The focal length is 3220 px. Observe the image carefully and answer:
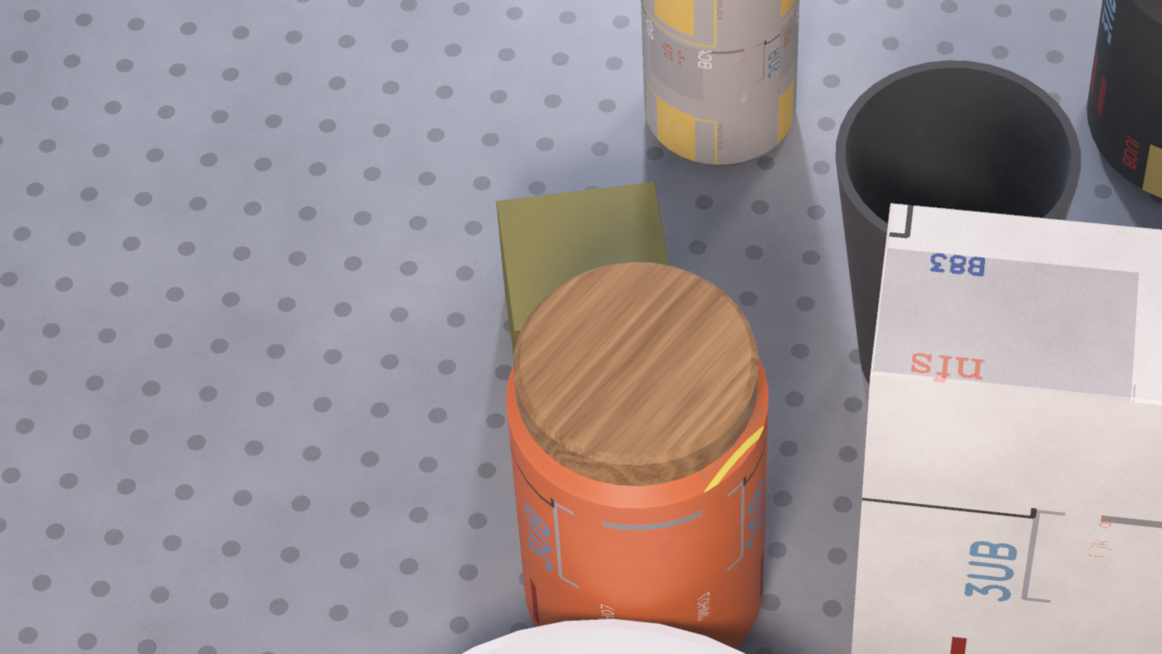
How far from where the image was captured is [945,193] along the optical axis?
41.05 inches

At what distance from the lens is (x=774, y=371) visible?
1.068m

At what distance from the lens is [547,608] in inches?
38.72

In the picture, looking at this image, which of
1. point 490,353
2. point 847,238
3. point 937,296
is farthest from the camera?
point 490,353

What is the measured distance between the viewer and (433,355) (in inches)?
42.38

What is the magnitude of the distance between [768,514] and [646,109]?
0.532 ft

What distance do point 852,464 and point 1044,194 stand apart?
0.109 m

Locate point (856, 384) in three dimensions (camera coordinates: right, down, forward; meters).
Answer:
(0.091, 0.019, 1.064)

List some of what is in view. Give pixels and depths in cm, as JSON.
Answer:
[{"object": "jar", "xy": [641, 453], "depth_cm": 89.6}]

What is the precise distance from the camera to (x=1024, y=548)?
887 mm

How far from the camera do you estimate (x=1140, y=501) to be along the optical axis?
86.0cm

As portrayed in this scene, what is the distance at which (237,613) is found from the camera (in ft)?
3.354

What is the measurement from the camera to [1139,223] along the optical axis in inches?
43.19

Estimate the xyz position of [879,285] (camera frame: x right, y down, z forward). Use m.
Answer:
(0.092, -0.013, 0.996)

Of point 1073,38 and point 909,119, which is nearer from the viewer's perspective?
point 909,119

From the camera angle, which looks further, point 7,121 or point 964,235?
point 7,121

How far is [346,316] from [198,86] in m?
0.116

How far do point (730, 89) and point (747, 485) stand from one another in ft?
0.635
